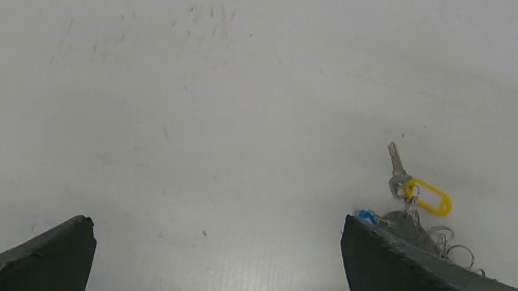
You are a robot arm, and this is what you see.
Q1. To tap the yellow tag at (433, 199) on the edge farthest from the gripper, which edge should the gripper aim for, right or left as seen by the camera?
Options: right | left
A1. right

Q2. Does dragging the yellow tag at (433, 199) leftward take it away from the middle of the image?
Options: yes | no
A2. no

